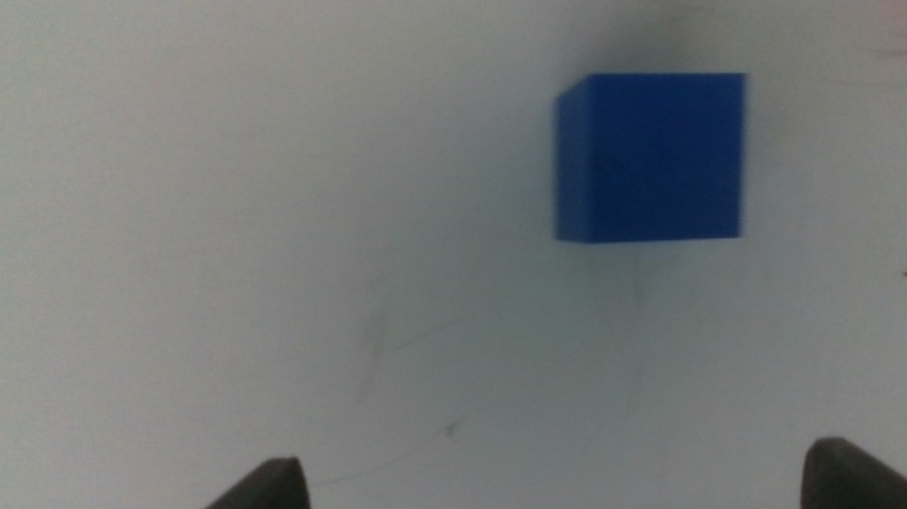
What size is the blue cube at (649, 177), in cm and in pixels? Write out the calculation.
True span ~ 4.9 cm
Edge pixels: (649, 73), (649, 241)
Span in the image = 241 - 73 = 168 px
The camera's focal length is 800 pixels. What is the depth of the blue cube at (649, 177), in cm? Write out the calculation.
Distance from the camera = focal length * true span / span in the image = 800 * 4.9 / 168 = 23.3 cm
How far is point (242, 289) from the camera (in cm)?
27.9
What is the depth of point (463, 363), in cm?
29.4
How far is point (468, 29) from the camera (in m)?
0.284
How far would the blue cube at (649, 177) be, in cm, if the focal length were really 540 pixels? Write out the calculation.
Distance from the camera = focal length * true span / span in the image = 540 * 4.9 / 168 = 15.8 cm
